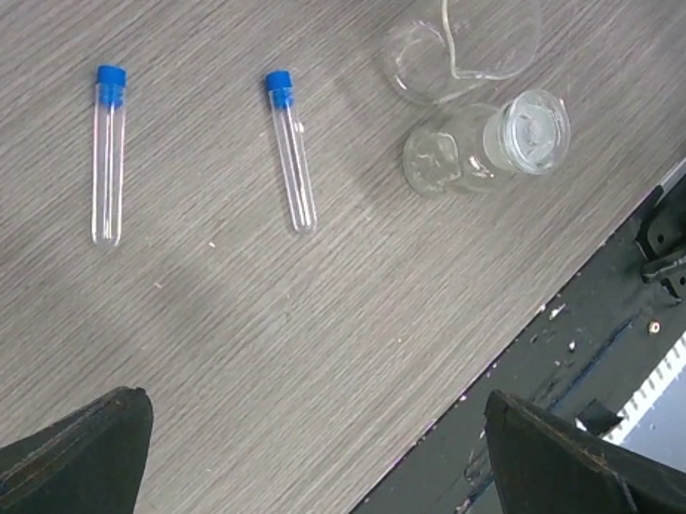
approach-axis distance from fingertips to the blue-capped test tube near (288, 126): 7.9 in
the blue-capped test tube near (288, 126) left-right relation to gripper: left
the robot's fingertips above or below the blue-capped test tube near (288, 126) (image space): below
